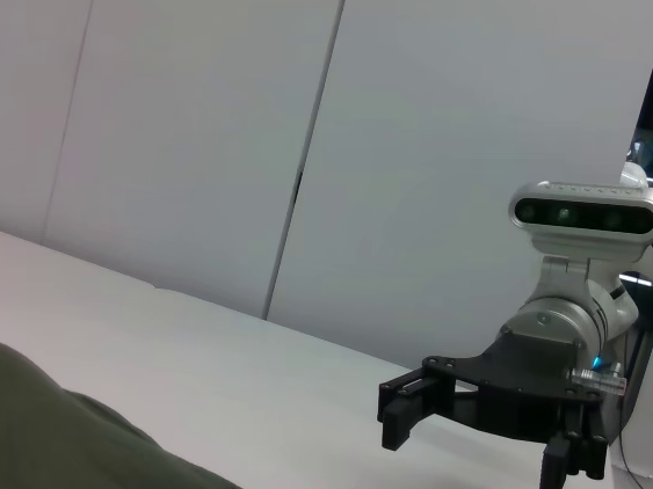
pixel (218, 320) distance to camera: 844mm
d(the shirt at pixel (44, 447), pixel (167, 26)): 784mm
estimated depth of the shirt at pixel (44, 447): 278mm
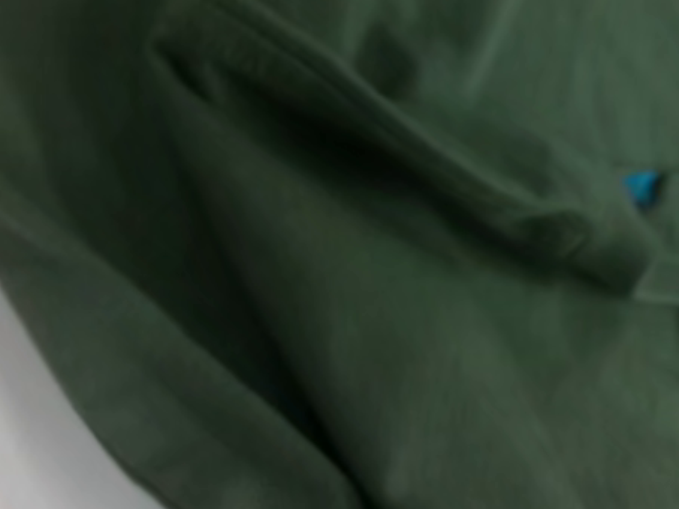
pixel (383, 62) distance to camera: 255mm
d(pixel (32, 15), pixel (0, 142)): 29mm
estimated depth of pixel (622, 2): 335mm
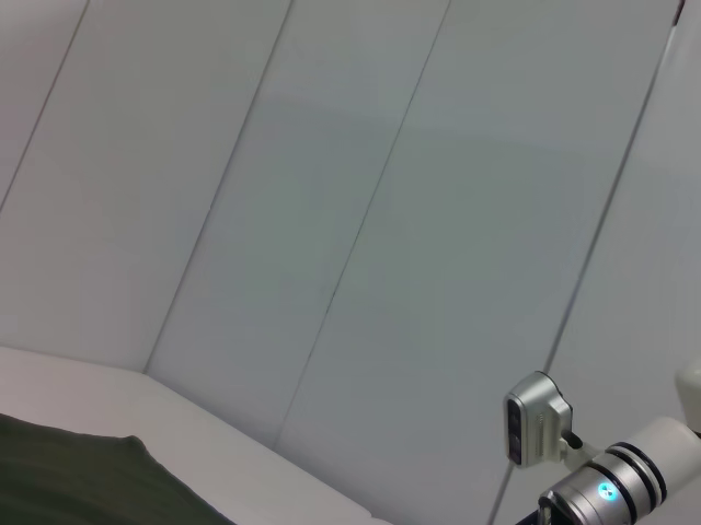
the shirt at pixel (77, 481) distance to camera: 631mm
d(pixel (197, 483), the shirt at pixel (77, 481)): 178mm
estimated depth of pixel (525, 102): 1039mm
